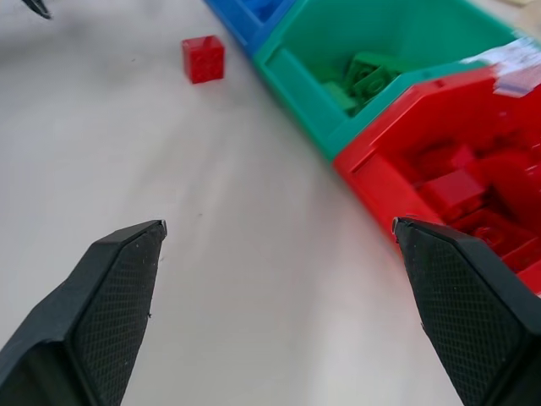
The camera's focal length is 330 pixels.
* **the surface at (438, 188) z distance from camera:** 18.9 cm
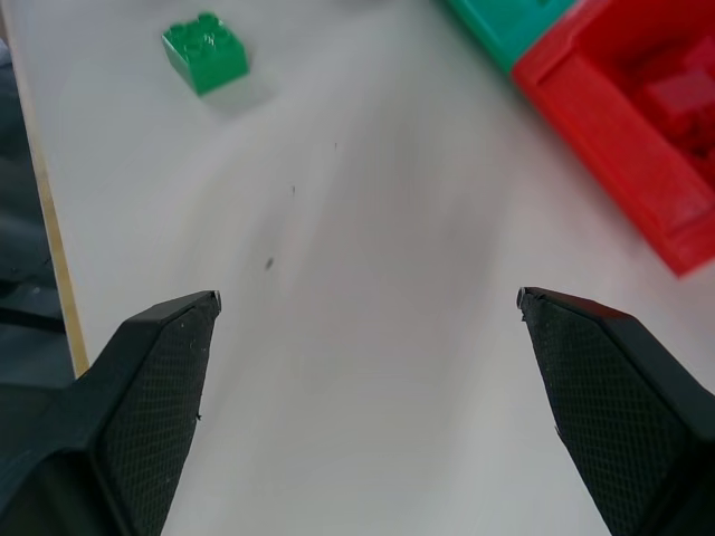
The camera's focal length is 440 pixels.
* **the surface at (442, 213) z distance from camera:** 21.5 cm
